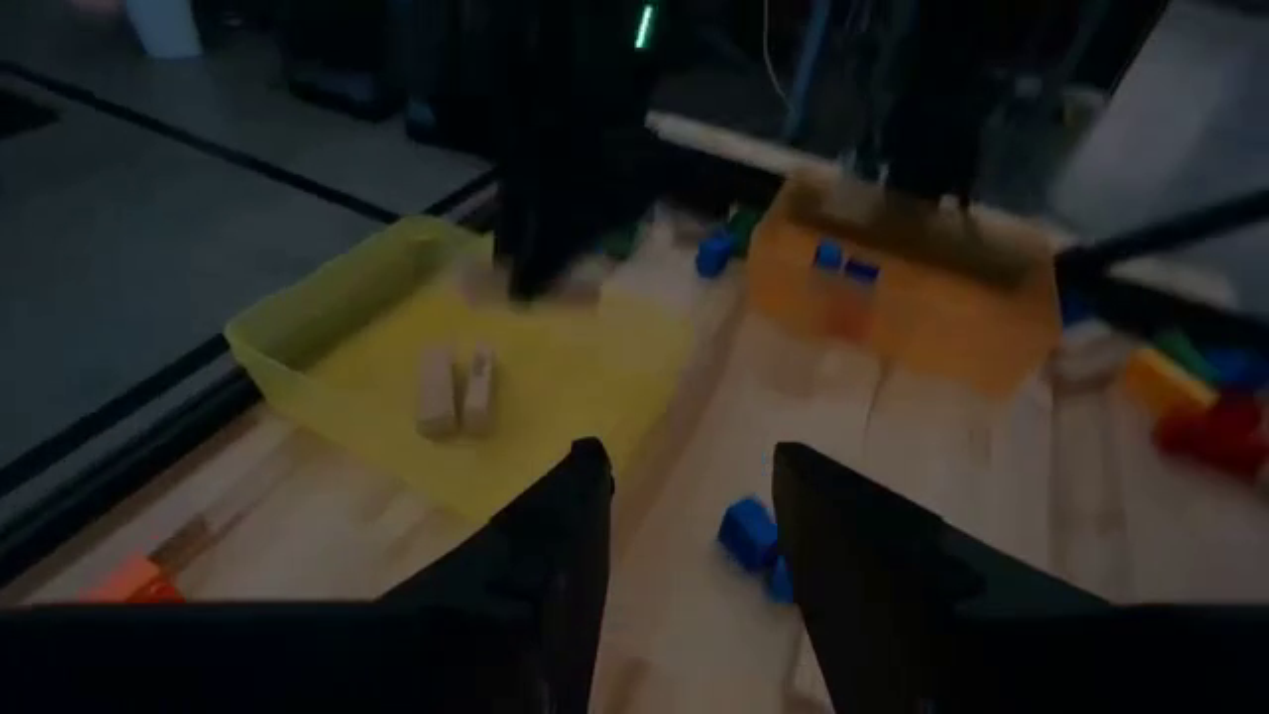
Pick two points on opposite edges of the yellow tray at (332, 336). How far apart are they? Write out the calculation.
Physical size ≈ 26.5 cm
Edge pixels: (276, 293), (637, 442)
Size in pixels = √((637 − 276)² + (442 − 293)²) = 391 px
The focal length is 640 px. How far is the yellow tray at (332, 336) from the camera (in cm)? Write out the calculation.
Distance from the camera = focal length × physical size ÷ size in pixels = 640 × 26.5 ÷ 391 = 43.4 cm
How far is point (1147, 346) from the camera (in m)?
0.58
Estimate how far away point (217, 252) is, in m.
1.95
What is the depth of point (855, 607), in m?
0.08
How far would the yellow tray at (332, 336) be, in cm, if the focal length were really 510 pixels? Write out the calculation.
Distance from the camera = focal length × physical size ÷ size in pixels = 510 × 26.5 ÷ 391 = 34.6 cm
